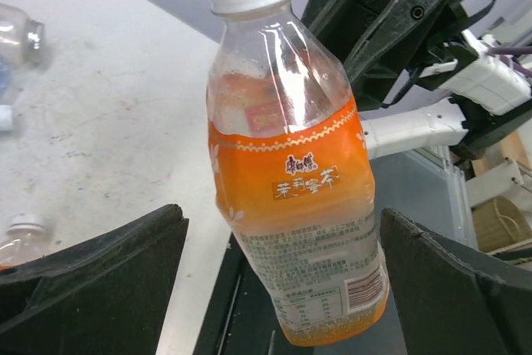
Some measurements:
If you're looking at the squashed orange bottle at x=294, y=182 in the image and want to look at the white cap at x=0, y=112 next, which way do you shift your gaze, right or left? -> left
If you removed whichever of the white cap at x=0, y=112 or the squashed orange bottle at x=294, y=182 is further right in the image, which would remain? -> the white cap
